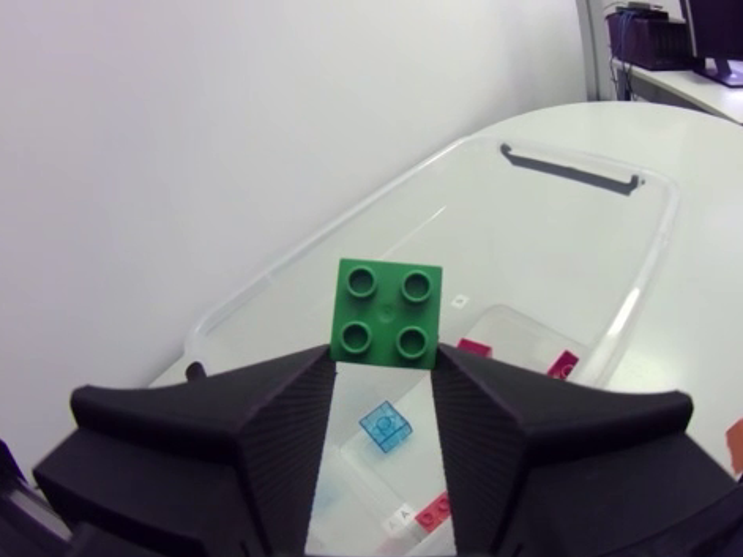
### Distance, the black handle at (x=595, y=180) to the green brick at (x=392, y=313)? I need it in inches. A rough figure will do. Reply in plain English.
Straight-line distance, the black handle to the green brick: 8 inches.

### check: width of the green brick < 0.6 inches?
no

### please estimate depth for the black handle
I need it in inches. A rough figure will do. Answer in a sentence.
The distance between the lens and the black handle is 9 inches.

